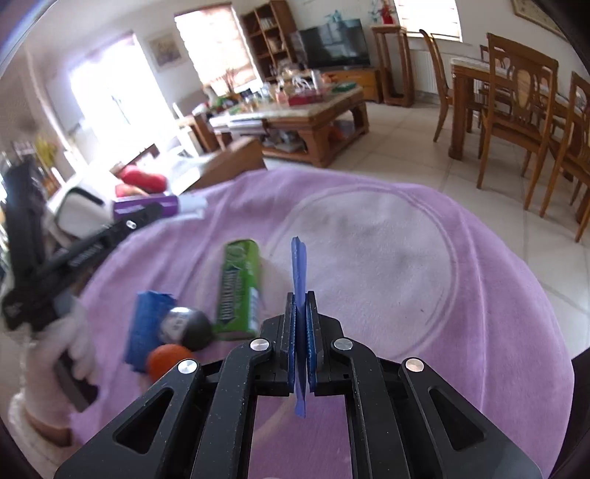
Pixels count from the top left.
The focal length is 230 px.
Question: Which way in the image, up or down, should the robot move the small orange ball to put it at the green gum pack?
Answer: up

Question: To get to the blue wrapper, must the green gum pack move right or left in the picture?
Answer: left

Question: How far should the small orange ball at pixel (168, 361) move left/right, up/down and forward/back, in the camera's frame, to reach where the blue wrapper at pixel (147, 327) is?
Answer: 3.6 centimetres to the left, then 1.0 centimetres up, then 2.9 centimetres forward

